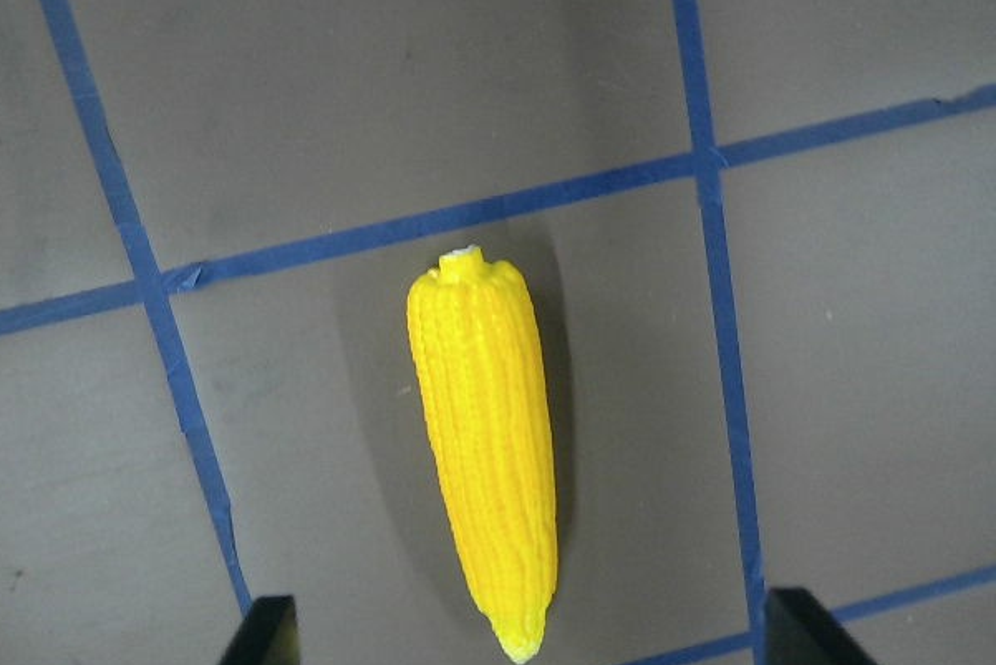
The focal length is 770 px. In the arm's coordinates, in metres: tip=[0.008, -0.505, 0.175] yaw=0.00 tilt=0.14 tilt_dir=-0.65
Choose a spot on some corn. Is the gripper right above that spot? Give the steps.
Corn: pixel (483, 460)
Spot straight below the gripper: (463, 416)
Gap right in the picture: about 0.007 m
Gap up in the picture: about -0.018 m
Picture right, in the arm's axes = (cos(yaw), sin(yaw)) = (cos(0.00), sin(0.00)) = (1.000, 0.000)
Picture up, in the arm's axes = (-sin(yaw), cos(yaw)) = (0.000, 1.000)
Move = gap right * picture right + gap up * picture up = 0.007 * (1.000, 0.000) + (-0.018) * (0.000, 1.000) = (0.007, -0.018) m
Target = tip + move = (0.008, -0.505) + (0.007, -0.018) = (0.015, -0.523) m
Distance to move = sqrt(0.007^2 + (-0.018)^2) = 0.019 m
Lined up (within 0.02 m)? 0.019 < 0.02, so yes
